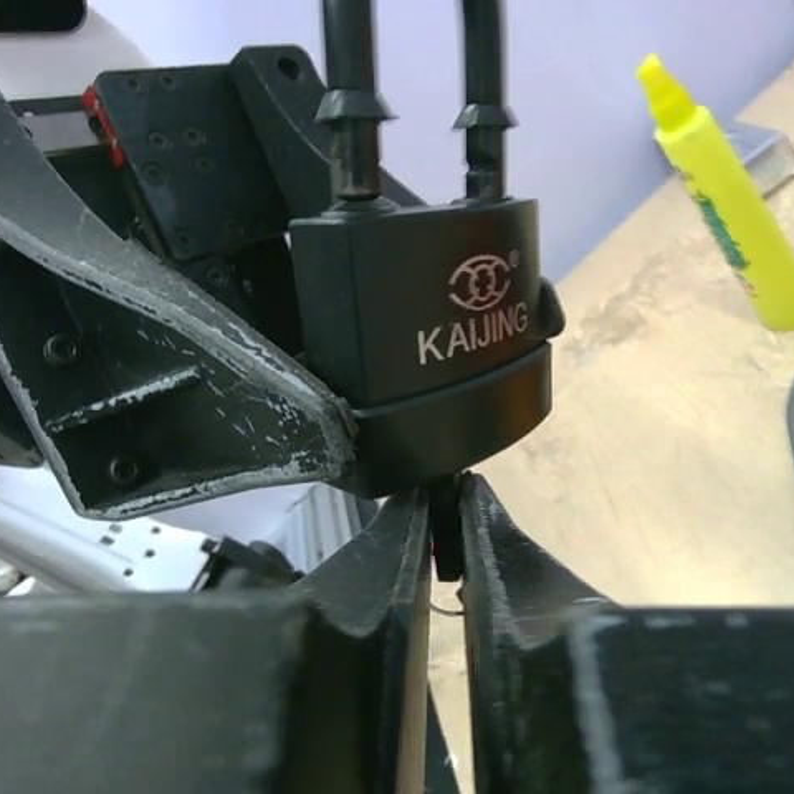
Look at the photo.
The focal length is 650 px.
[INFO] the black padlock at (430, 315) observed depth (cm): 10.8
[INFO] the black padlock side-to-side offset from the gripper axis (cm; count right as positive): -0.2
